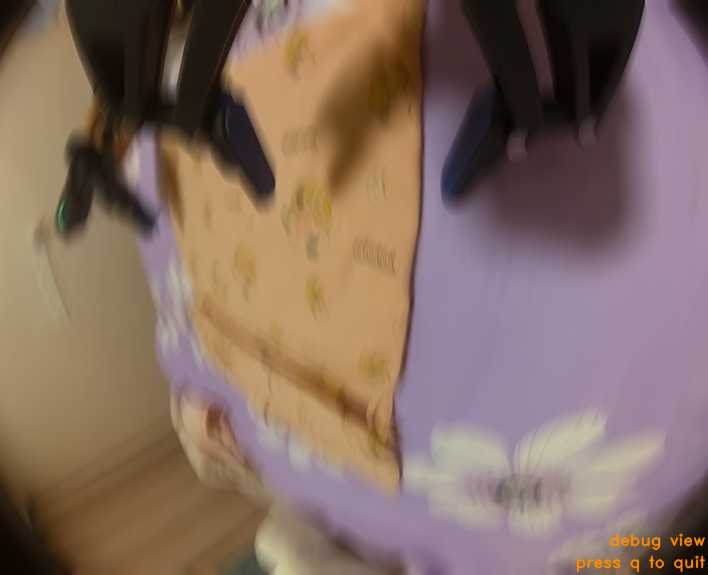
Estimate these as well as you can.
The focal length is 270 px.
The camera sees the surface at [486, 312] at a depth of 5.0 in.
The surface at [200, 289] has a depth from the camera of 13.7 in.
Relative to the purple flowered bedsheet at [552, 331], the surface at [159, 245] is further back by 13.7 in.
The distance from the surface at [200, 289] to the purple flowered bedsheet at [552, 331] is 15.8 in.
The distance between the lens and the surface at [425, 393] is 6.8 in.
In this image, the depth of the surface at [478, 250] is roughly 4.6 in.
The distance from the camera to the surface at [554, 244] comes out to 3.7 in.
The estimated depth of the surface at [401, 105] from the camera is 4.2 in.
